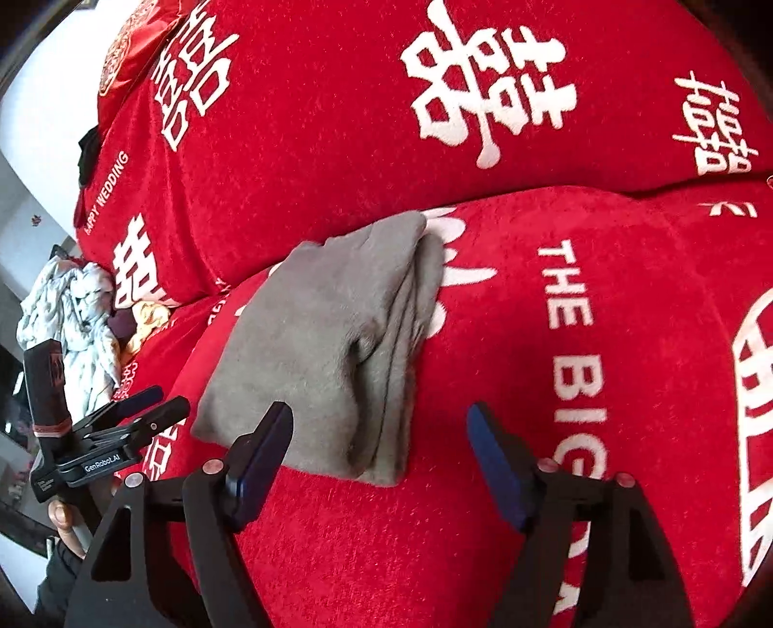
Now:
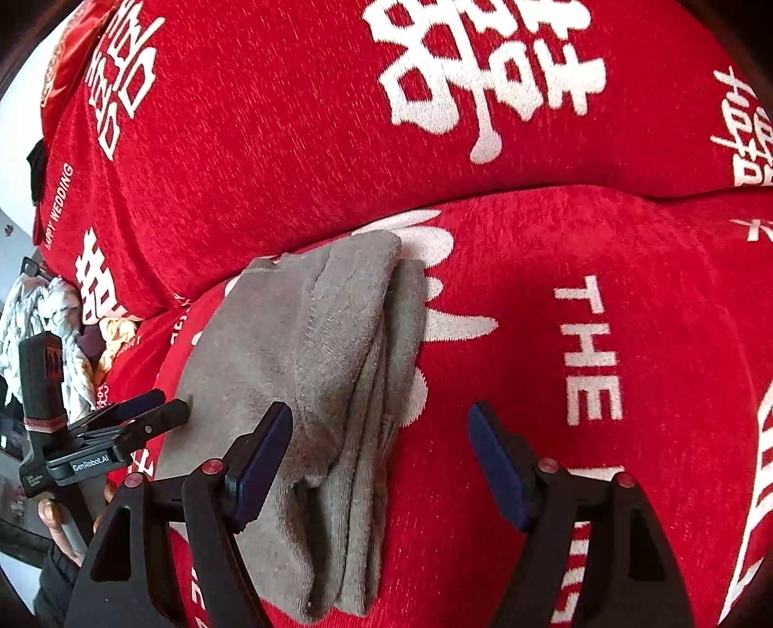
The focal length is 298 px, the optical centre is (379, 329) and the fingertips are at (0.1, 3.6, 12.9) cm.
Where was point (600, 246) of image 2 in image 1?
[578, 224]
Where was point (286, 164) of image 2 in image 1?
[339, 163]
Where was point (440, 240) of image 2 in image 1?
[455, 224]
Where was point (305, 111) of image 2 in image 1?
[357, 123]
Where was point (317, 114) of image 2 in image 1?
[365, 127]
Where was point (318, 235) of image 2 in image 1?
[358, 223]
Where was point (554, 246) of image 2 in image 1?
[542, 226]
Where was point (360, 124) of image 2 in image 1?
[397, 136]
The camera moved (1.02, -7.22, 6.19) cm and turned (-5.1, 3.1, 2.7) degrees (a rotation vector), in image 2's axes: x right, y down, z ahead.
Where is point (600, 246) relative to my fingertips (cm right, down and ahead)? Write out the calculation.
In image 1: (578, 224)
Lens distortion: too large to triangulate
Depth ≈ 17.2 cm
Right of the camera ≈ 16.7 cm
Down from the camera ≈ -6.3 cm
From the fingertips = (right, down, depth) - fingertips = (16.7, -6.3, 17.2) - (0.1, 3.6, 12.9) = (16.6, -9.9, 4.3) cm
Is that point where the fingertips would close? no
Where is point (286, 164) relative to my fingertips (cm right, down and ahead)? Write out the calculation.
In image 1: (339, 163)
Lens distortion: too large to triangulate
Depth ≈ 23.2 cm
Right of the camera ≈ -8.4 cm
Down from the camera ≈ -15.0 cm
From the fingertips = (right, down, depth) - fingertips = (-8.4, -15.0, 23.2) - (0.1, 3.6, 12.9) = (-8.5, -18.6, 10.3) cm
Is that point where the fingertips would close? no
